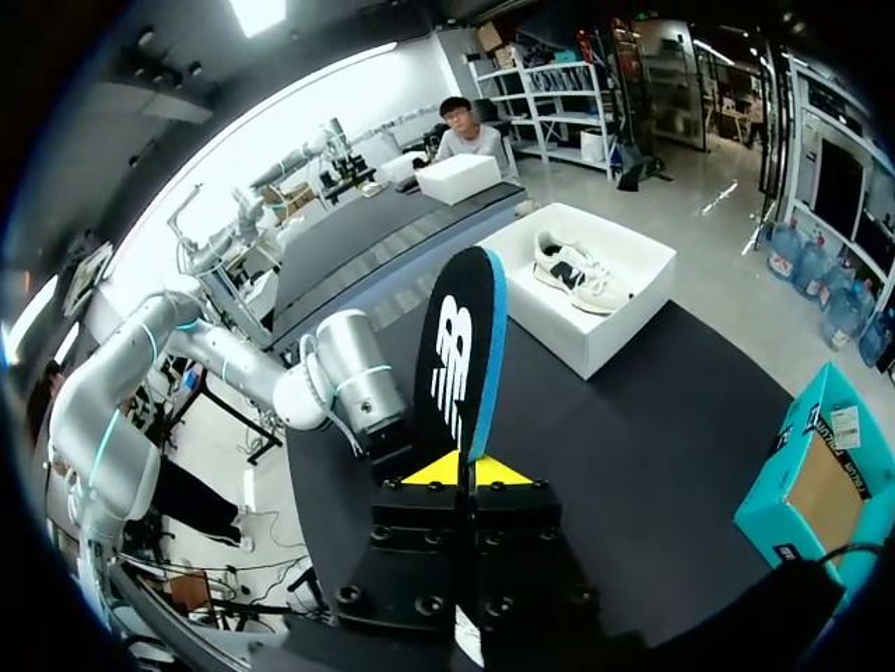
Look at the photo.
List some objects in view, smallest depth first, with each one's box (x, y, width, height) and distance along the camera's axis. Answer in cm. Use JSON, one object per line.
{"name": "white open box", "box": [480, 203, 197, 176], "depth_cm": 44.3}
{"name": "white sneaker", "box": [534, 230, 99, 85], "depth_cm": 62.7}
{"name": "white metal shelf", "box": [538, 112, 63, 14], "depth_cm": 248.1}
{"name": "white metal shelf", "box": [513, 144, 95, 25], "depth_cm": 318.4}

